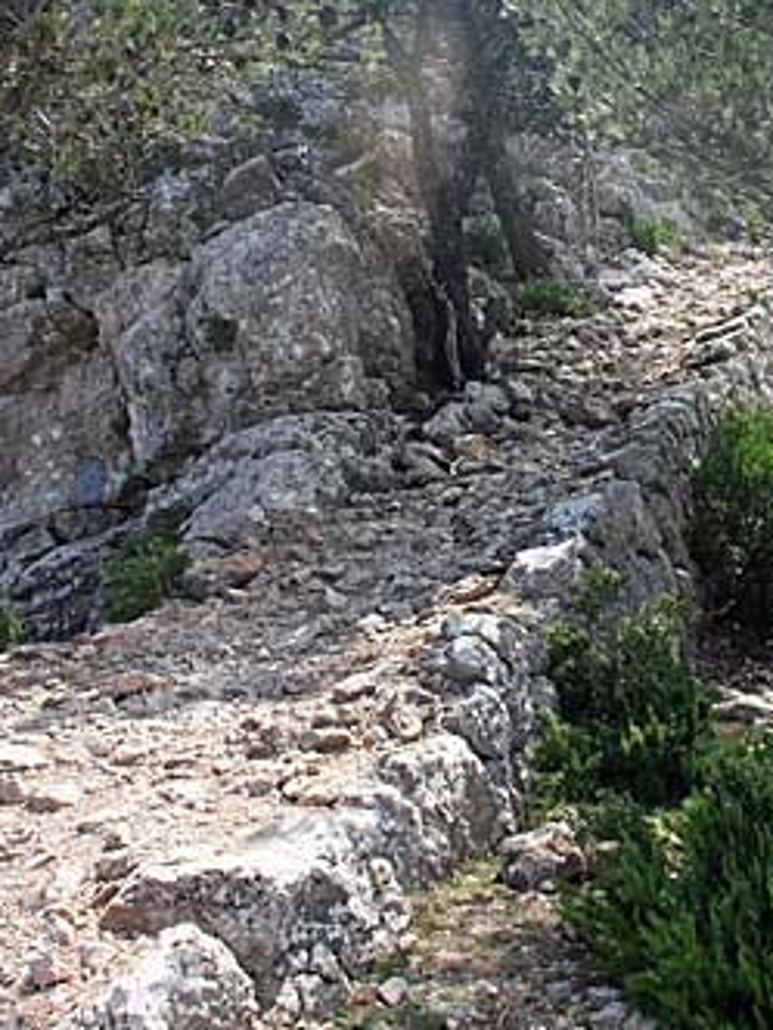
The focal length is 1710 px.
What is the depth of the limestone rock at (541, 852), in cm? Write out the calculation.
Edges: (499, 856), (583, 856)
Physical size ≈ 31.3 cm
Apparent size = 583 - 499 = 84 px
Distance from the camera = focal length · physical size / apparent size = 1710 · 31.3 / 84 = 637.2 cm
